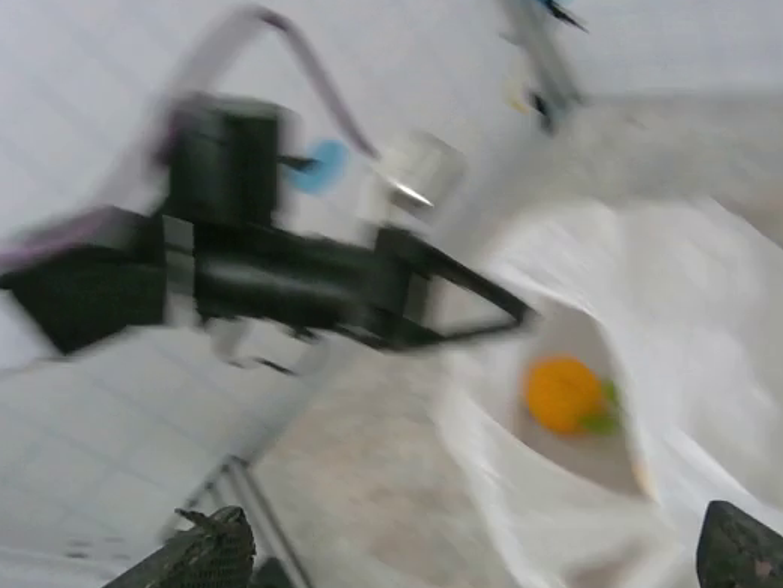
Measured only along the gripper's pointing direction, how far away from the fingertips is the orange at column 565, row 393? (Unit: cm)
34.2 centimeters or so.
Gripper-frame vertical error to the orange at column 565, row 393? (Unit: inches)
Shift 7.6 inches down.
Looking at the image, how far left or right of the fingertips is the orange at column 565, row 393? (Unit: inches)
Maybe 3.1 inches right.
